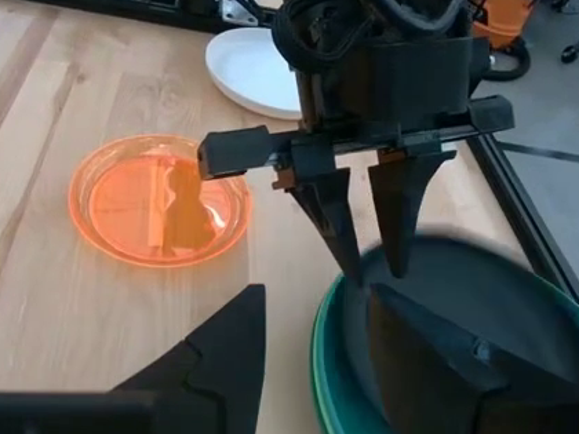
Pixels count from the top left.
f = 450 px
### Is the surface at (40,204) in excess of 0.2 meters from the lens? (yes/no)
Yes

### Depth to the surface at (534,146), please. Give it in m. Leave out the unit.
2.422

### What's the camera's distance to the surface at (501,237)? Give it in m. Leave out the unit.
0.490

